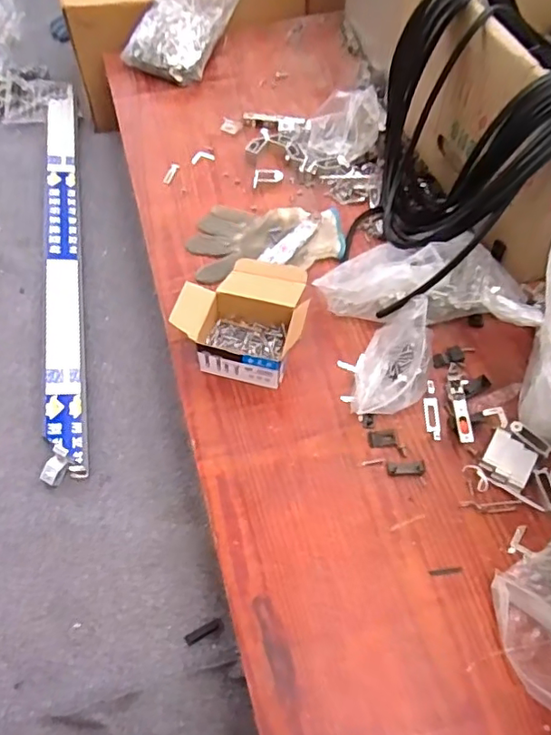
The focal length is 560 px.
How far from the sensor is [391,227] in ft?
2.80

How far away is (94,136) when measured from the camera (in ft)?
4.20

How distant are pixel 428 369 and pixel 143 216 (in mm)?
492

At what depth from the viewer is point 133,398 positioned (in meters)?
0.91

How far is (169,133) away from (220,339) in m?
0.46

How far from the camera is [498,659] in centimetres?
55.3

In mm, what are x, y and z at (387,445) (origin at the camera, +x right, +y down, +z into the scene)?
(136, 98, 685)

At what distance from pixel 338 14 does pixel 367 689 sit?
4.042 ft

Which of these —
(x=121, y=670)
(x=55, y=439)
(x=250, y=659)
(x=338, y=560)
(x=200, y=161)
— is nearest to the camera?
(x=250, y=659)

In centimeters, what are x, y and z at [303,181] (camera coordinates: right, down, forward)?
(4.2, -29.1, 93.8)

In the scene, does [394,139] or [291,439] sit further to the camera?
[394,139]

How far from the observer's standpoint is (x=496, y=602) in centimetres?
57.6

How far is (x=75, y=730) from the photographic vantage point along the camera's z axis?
25.31 inches

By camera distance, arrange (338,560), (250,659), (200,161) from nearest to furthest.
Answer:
(250,659) < (338,560) < (200,161)

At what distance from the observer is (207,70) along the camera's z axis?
3.656 ft

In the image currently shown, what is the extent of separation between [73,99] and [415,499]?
1.20 meters

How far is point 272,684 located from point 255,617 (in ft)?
0.22

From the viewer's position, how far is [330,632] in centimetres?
57.3

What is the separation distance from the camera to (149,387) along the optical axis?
92.1cm

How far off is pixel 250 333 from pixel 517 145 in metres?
0.37

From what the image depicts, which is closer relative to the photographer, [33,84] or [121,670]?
[121,670]

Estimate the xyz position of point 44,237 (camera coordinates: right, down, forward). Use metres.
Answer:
(-0.430, -0.238, 1.057)

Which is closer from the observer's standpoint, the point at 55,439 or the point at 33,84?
the point at 55,439
